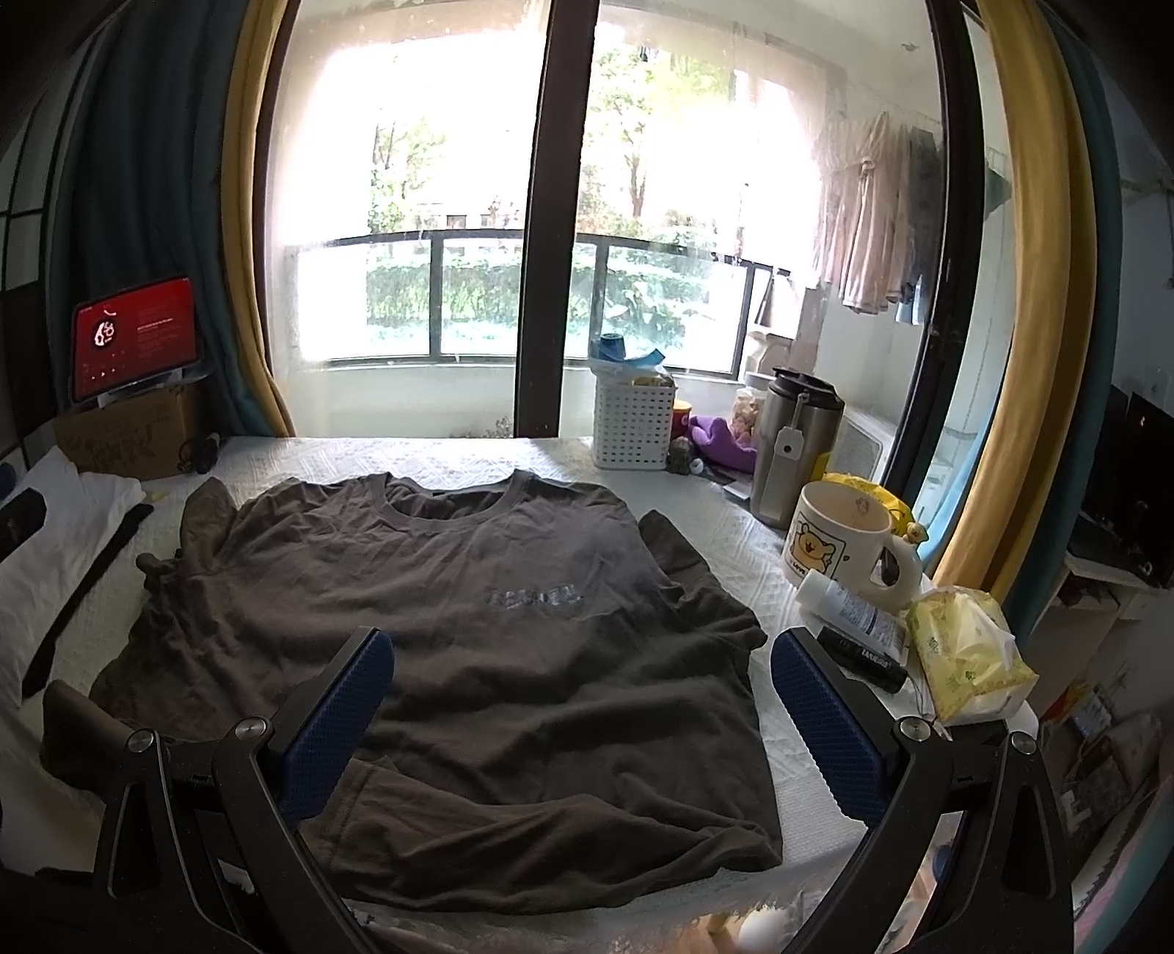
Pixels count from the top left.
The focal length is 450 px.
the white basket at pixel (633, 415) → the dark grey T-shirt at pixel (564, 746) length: 40.3 centimeters
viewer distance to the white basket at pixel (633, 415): 54.7 centimeters
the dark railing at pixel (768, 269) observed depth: 193.6 centimeters
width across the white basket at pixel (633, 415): 9.6 centimeters
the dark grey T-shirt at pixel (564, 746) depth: 24.1 centimeters
